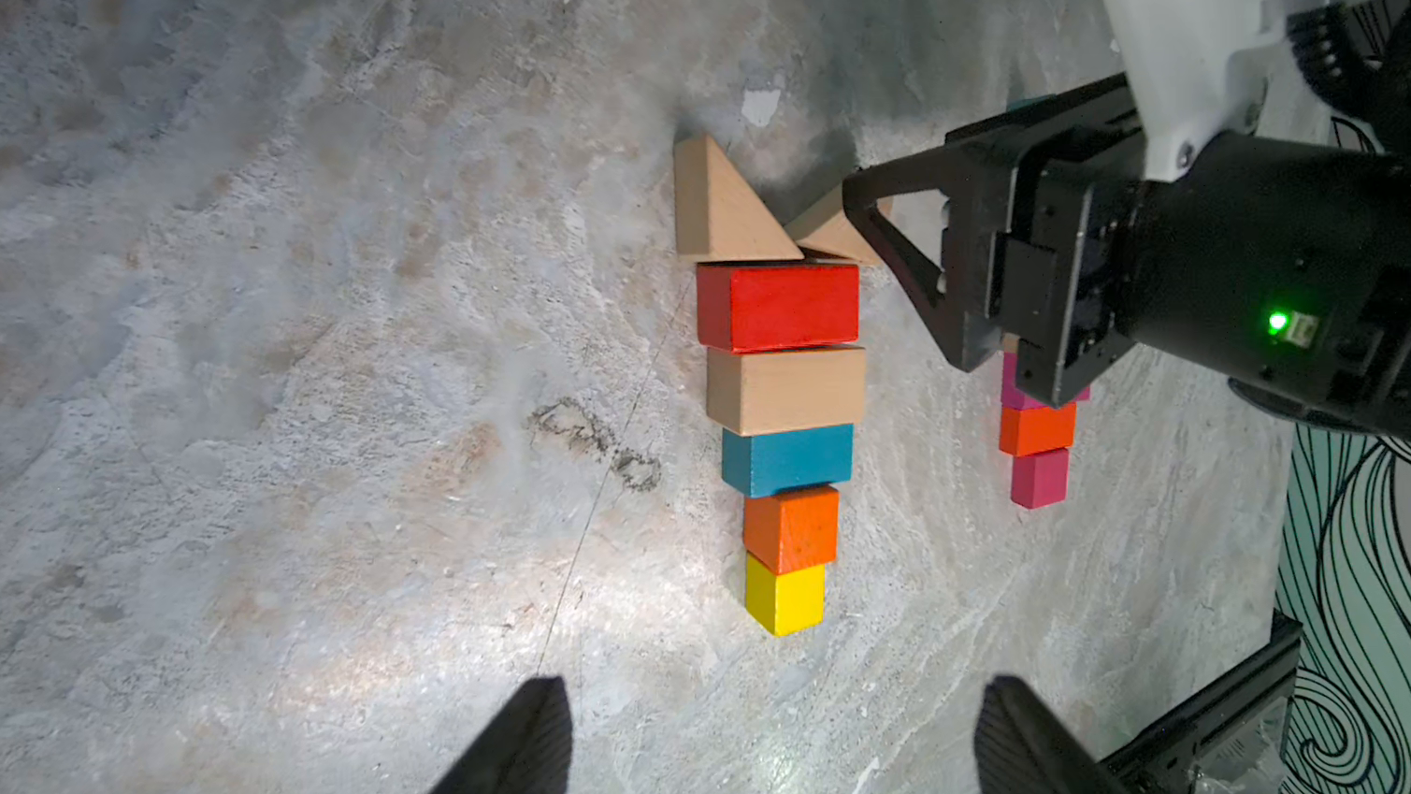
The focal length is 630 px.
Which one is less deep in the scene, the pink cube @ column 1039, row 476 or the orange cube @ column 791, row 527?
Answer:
the orange cube
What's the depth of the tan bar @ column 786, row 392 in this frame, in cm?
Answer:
around 24.4 cm
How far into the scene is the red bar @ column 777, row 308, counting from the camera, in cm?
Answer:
around 23.7 cm
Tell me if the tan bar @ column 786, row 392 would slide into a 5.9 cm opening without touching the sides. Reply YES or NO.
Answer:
YES
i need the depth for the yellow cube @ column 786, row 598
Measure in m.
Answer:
around 0.259 m
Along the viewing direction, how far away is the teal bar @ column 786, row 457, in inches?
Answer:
around 9.9 in
